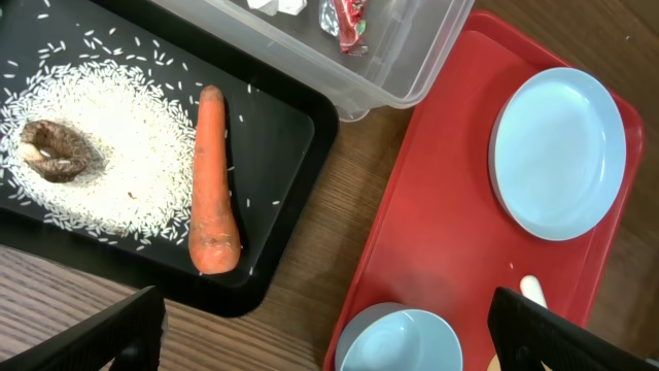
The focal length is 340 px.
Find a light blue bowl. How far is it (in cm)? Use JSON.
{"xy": [399, 338], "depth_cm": 33.1}
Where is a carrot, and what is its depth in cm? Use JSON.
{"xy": [213, 230], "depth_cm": 24.7}
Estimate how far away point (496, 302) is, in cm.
9.3
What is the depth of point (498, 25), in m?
0.334
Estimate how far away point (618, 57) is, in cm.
40.1
